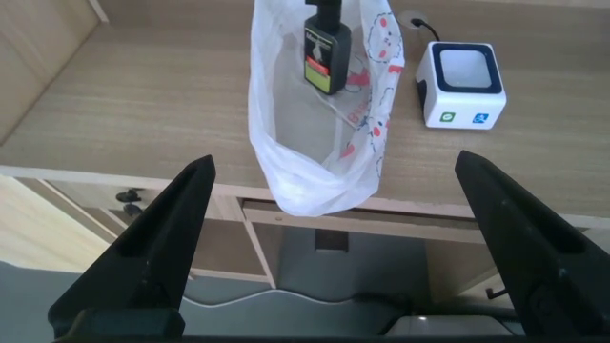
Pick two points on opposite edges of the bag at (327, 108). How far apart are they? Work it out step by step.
Physical size: about 16.0 cm
Edges: (249, 108), (391, 108)
Size in pixels = 391 - 249 = 142 px
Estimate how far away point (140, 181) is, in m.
0.407
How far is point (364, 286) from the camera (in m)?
1.013
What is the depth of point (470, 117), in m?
0.427
